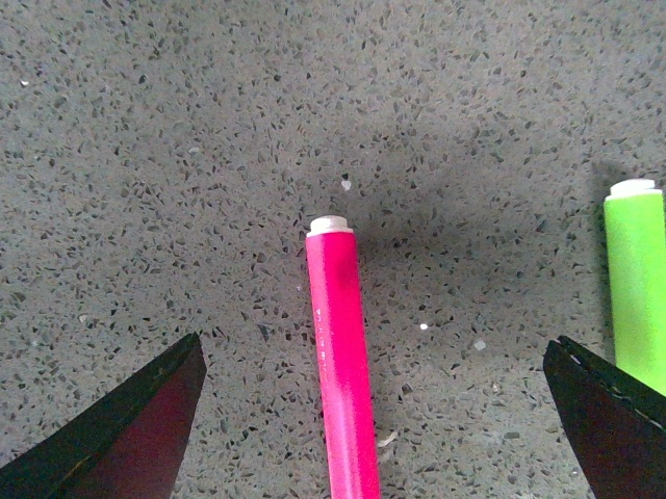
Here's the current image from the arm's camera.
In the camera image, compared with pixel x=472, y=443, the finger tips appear higher.
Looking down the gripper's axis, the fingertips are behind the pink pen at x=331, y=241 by 33 millimeters.
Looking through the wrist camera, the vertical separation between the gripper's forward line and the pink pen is 11 millimeters up.
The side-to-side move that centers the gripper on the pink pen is 9 millimeters to the left.
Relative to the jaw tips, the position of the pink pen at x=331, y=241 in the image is higher.
